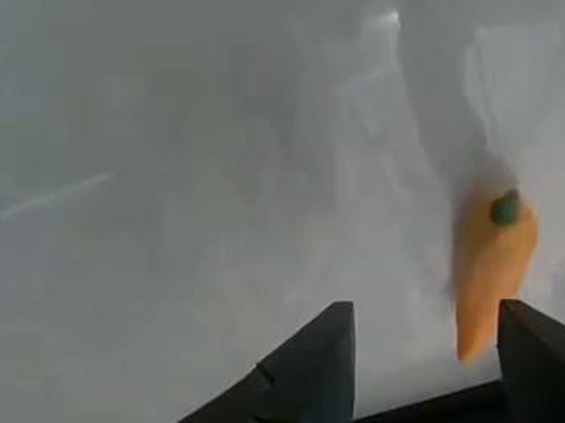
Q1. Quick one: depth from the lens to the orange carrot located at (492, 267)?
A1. 0.131 metres

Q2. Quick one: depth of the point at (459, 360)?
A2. 0.168 metres

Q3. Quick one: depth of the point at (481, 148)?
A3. 0.111 metres

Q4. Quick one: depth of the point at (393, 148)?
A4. 0.112 metres

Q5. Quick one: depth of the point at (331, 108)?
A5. 0.105 metres

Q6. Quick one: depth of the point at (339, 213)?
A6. 0.125 metres

